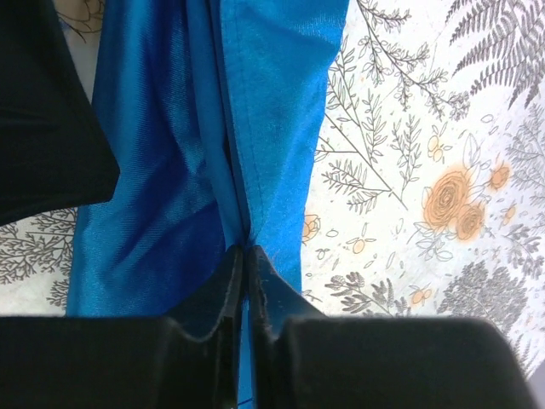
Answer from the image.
Compute the norm of the vector from pixel (120, 249) to pixel (312, 135). Report lengths in millimeters. No need to be exact.
92 mm
what is distance of pixel (120, 249) to the camera
Report lengths in millimeters. No need to be exact.
138 mm
If you stretched a string from pixel (335, 268) straight to pixel (420, 232), how long would it be (millimeters)? No need to be exact.
71 mm
Determine whether pixel (312, 135) is positioned at a distance of less than 300 mm from the camera. (Y/N)
Y
Compute the depth of pixel (420, 232) in camera coordinates. Report lengths in millimeters. No need to be exact.
256 mm
If you measured straight from pixel (379, 76) to pixel (198, 246) with a ruler, what would you get (millimeters)? No need to be exact.
125 mm
